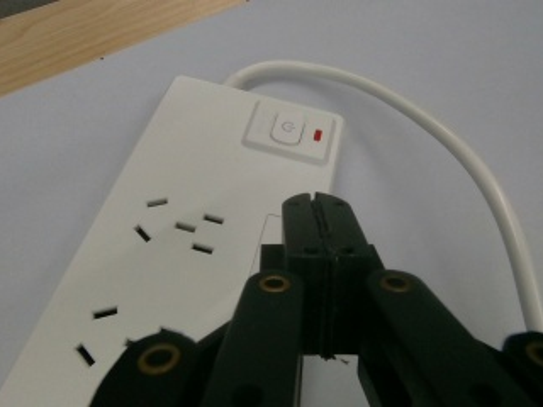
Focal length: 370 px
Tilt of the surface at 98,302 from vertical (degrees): 89 deg
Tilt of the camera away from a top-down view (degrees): 29 deg
